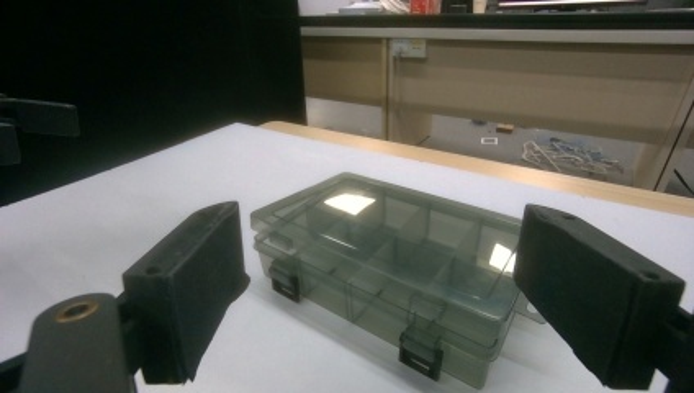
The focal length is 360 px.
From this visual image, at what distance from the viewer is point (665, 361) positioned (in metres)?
0.065

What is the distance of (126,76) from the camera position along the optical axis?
0.946 meters

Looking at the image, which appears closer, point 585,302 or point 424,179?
point 585,302

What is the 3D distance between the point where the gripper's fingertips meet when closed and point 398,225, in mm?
249

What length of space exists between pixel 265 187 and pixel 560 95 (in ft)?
4.715

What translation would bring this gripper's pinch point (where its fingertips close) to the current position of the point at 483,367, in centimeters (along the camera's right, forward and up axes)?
(6.9, 8.8, -8.8)

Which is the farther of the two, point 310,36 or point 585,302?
point 310,36

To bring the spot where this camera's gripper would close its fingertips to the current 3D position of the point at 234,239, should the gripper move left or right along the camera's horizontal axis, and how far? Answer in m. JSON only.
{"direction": "left", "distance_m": 0.037}

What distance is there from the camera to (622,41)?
1.213 m

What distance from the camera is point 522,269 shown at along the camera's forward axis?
9.7 centimetres

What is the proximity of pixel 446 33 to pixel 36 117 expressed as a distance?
151.7 cm

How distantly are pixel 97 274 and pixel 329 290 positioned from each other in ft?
0.750

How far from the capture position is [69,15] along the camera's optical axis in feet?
2.661

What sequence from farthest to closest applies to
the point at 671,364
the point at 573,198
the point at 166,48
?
the point at 166,48
the point at 573,198
the point at 671,364

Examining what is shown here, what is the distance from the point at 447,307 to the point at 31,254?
404 millimetres

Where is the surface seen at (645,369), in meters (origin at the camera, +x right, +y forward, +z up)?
(0.058, 0.068, -0.033)

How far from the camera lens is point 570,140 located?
2.154m

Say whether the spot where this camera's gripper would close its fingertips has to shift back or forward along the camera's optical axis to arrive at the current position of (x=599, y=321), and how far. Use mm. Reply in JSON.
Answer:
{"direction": "back", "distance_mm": 41}

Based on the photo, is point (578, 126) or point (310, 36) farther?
point (310, 36)

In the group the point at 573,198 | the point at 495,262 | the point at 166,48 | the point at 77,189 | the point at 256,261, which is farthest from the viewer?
the point at 166,48

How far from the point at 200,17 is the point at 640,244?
4.070 ft

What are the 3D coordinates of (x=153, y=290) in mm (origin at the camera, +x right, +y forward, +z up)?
(-34, 61, -16)

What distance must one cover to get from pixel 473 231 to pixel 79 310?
0.274m

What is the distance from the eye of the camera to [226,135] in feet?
2.088

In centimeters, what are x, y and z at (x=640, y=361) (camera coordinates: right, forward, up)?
(5.6, 6.8, -3.1)

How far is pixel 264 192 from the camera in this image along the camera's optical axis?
1.469 feet

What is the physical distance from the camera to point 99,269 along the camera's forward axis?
0.331 m
